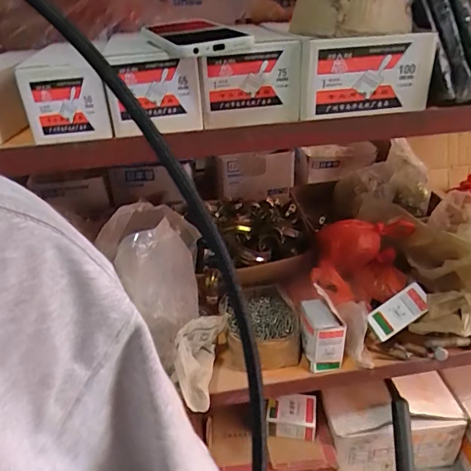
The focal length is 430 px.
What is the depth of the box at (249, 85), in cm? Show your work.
Endpoints: (200, 84), (300, 84)
Real span ≈ 10.0 cm
Span in the image = 300 − 200 = 100 px
Distance = focal length × real span ÷ span in the image = 430 × 10.0 ÷ 100 = 43.0 cm
